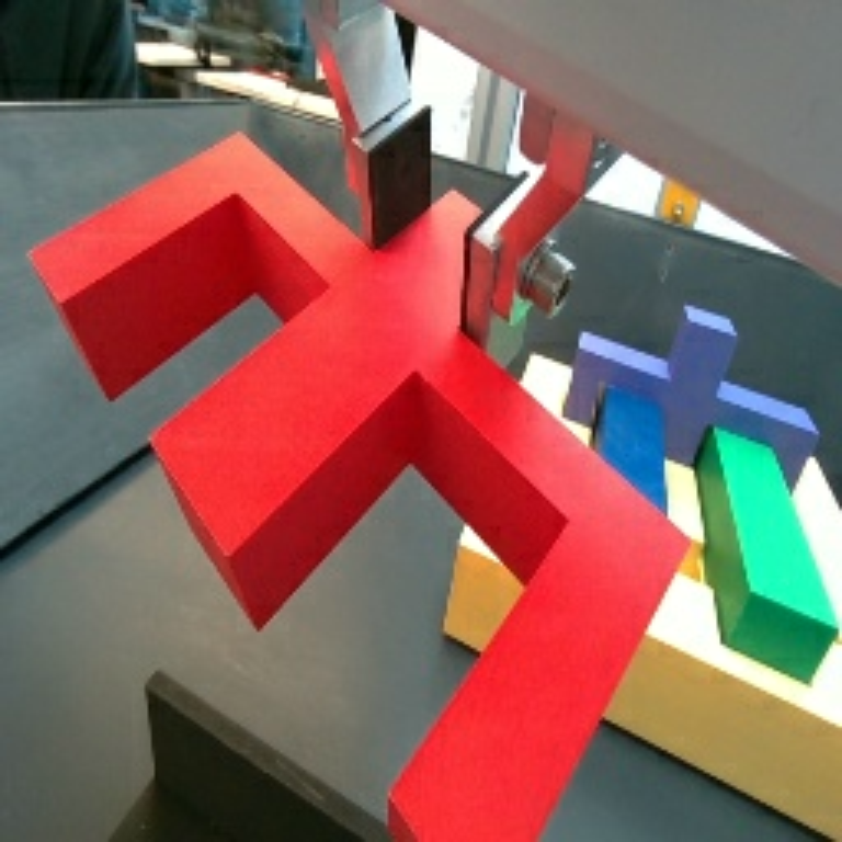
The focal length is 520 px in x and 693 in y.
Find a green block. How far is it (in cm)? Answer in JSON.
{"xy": [774, 606], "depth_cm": 23.2}
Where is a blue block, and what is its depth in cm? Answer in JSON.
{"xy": [629, 435], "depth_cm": 31.9}
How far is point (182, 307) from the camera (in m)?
0.16
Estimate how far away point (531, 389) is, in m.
0.41
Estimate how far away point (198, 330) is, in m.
0.16
